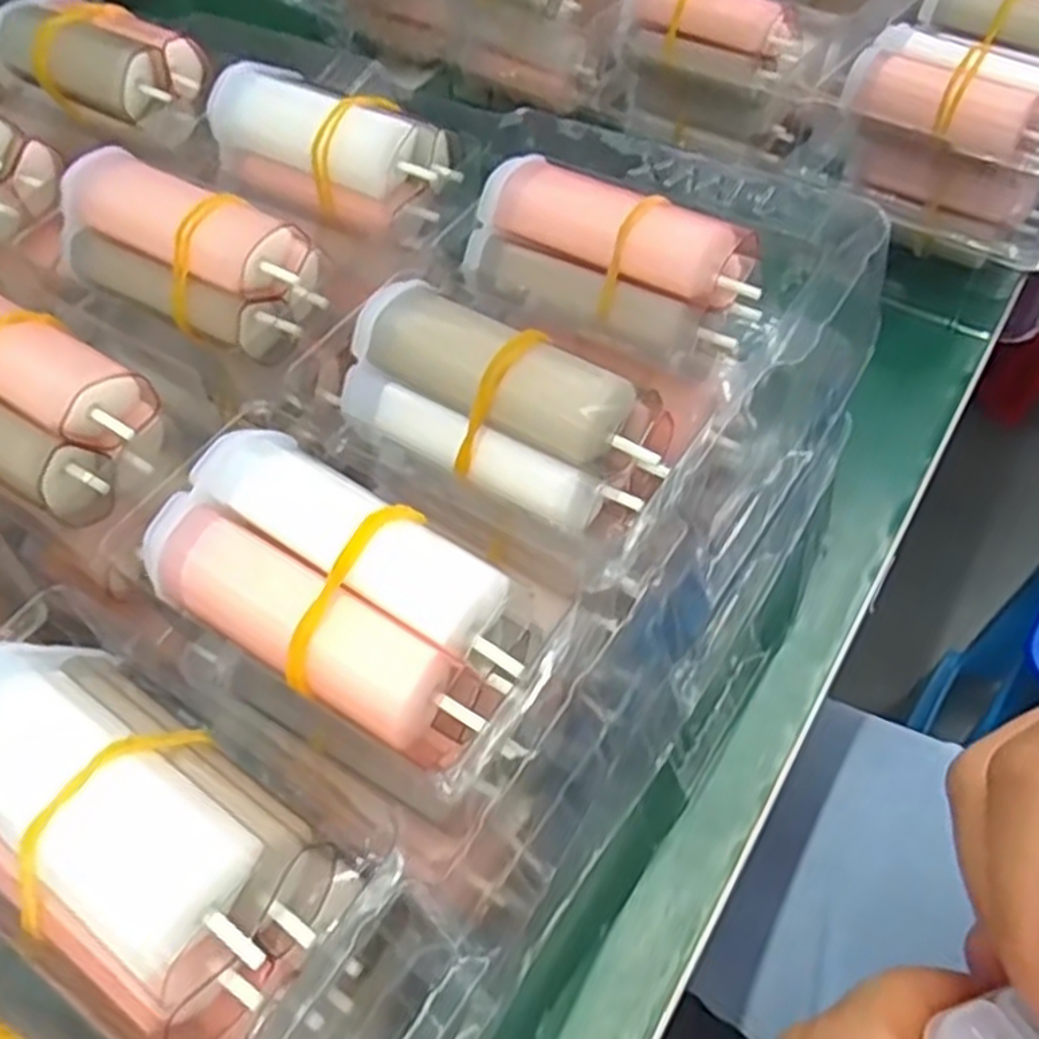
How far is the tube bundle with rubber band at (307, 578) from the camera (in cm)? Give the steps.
Edges: (172, 496), (495, 713)
True size: about 6.9 cm
Apparent size = sqrt((495 - 172)^2 + (713 - 496)^2) = 389 px
Focal length: about 910 px
Distance = focal length * true size / apparent size = 910 * 6.9 / 389 = 16.1 cm
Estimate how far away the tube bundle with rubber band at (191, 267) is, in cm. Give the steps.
Edges: (60, 182), (324, 307)
True size: about 7.2 cm
Apparent size = sqrt((324 - 60)^2 + (307 - 182)^2) = 292 px
Distance = focal length * true size / apparent size = 910 * 7.2 / 292 = 22.4 cm
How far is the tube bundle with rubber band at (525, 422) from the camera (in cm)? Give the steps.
Edges: (355, 320), (664, 476)
True size: about 7.2 cm
Apparent size = sqrt((664 - 355)^2 + (476 - 320)^2) = 346 px
Distance = focal length * true size / apparent size = 910 * 7.2 / 346 = 18.9 cm
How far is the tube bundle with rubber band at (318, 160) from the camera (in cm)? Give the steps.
Edges: (210, 92), (461, 179)
True size: about 7.2 cm
Apparent size = sqrt((461 - 210)^2 + (179 - 92)^2) = 266 px
Distance = focal length * true size / apparent size = 910 * 7.2 / 266 = 24.6 cm
